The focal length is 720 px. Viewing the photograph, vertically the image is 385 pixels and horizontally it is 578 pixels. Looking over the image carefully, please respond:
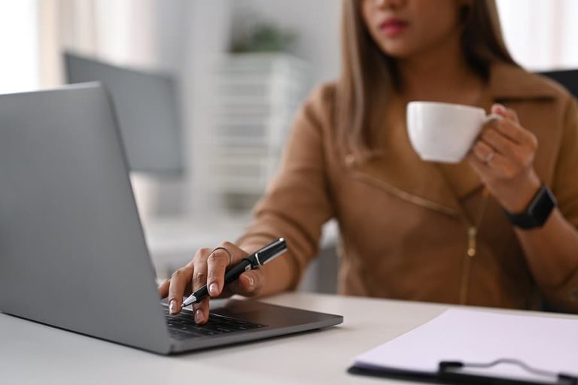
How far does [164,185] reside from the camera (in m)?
3.10

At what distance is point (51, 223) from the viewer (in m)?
0.65

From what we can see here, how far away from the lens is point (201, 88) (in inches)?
125

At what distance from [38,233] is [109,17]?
2.19 m

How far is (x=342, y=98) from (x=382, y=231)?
28cm

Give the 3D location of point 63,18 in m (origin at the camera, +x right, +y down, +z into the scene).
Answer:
(-0.76, -0.59, 2.43)

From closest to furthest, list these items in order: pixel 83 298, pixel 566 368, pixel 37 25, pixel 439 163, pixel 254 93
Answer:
pixel 566 368, pixel 83 298, pixel 439 163, pixel 37 25, pixel 254 93

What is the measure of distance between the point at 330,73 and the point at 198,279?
2.70 m

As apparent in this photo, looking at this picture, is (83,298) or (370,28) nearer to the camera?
(83,298)

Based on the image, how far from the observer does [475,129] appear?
0.95m

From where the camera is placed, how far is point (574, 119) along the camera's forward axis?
1266 millimetres

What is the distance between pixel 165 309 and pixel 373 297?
63 centimetres

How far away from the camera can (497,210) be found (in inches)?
49.0

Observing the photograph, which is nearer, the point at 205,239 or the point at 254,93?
the point at 205,239

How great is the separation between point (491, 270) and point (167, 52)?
2247 millimetres

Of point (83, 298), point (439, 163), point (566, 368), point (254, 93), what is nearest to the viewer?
point (566, 368)

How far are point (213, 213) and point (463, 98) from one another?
1.87 m

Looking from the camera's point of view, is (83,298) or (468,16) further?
(468,16)

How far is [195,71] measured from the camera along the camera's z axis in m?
3.20

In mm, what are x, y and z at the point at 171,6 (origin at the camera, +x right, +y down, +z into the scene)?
(-520, -828, 3203)

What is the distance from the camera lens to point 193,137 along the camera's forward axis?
3174 millimetres

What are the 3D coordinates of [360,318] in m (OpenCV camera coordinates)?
(0.08, 0.14, 0.81)

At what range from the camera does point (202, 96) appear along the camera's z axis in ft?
10.5
